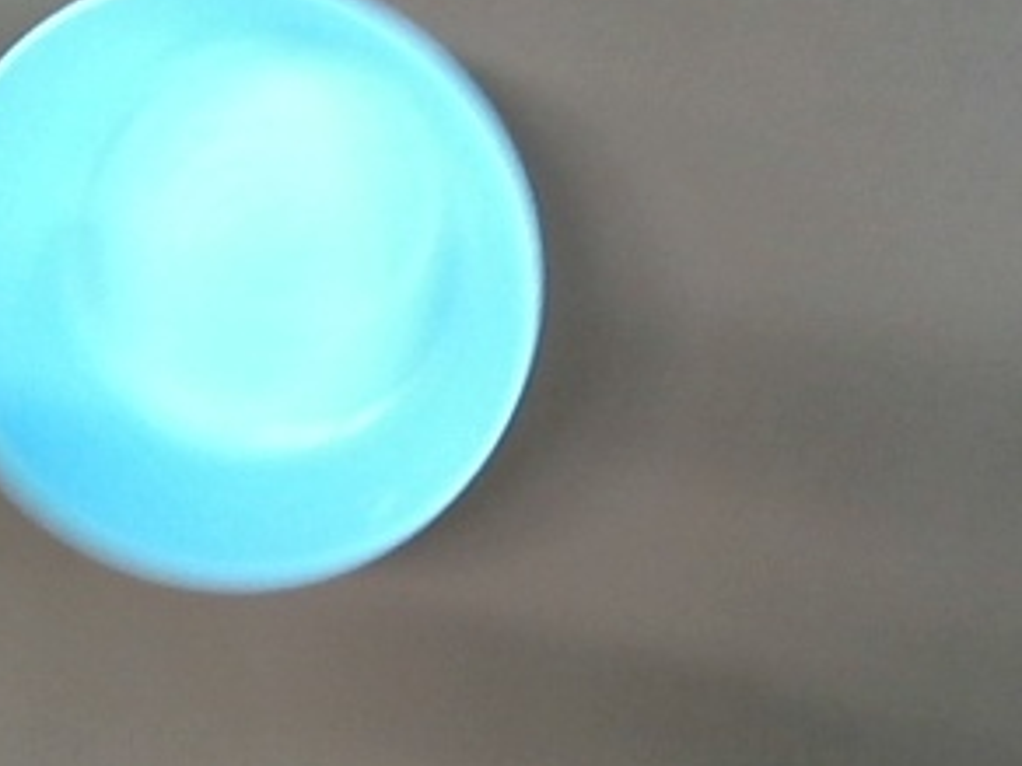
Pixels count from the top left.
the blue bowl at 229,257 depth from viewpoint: 297 millimetres
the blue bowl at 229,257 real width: 120 millimetres
